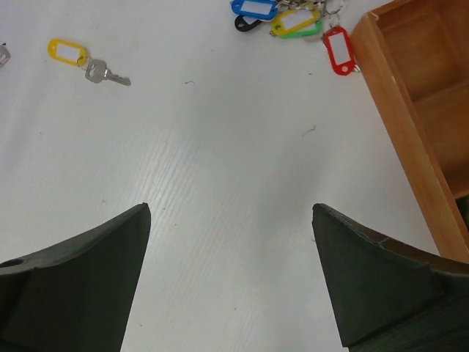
**Should a person facing the camera turn right to look at the yellow tag at 66,51?**
yes

**To set a cup down as far from the yellow tag at 66,51 as possible, which side of the image should it go on, left or right?**
right

